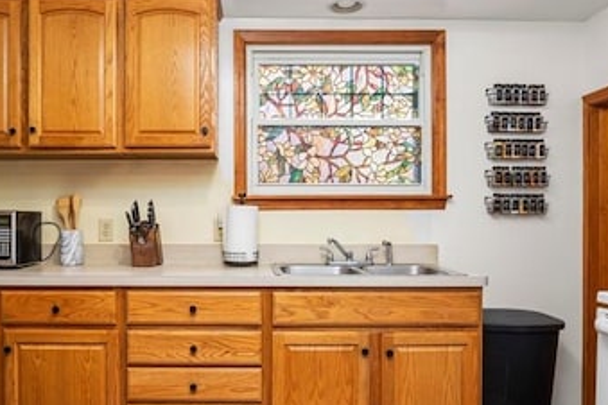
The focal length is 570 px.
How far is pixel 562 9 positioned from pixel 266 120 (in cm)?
157

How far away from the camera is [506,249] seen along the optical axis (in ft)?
10.3

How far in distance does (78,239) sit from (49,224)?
0.73 feet

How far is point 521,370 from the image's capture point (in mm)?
2765

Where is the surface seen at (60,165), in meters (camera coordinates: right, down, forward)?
(-1.28, -0.19, 2.88)

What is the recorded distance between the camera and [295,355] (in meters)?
2.35

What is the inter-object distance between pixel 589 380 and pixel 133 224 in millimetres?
2479

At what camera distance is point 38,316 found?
2258 millimetres

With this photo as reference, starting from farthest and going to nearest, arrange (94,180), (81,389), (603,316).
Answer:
1. (94,180)
2. (81,389)
3. (603,316)

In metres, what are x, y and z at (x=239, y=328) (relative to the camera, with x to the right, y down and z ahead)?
(-0.28, 0.53, 2.34)

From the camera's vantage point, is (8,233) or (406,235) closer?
(8,233)

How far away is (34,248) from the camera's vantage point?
2660 millimetres

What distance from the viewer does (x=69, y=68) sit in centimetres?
257

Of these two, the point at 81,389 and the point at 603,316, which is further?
the point at 81,389

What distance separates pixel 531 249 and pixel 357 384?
4.39 ft

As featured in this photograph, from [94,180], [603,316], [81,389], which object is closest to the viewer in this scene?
[603,316]

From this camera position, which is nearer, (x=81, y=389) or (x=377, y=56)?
(x=81, y=389)

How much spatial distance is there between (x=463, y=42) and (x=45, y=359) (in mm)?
2571

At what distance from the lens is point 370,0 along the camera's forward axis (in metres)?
2.88

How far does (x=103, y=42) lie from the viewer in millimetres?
2596

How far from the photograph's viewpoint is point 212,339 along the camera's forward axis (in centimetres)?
232

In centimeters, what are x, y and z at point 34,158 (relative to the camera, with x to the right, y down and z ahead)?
(-138, -23, 282)

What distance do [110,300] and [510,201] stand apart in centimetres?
208
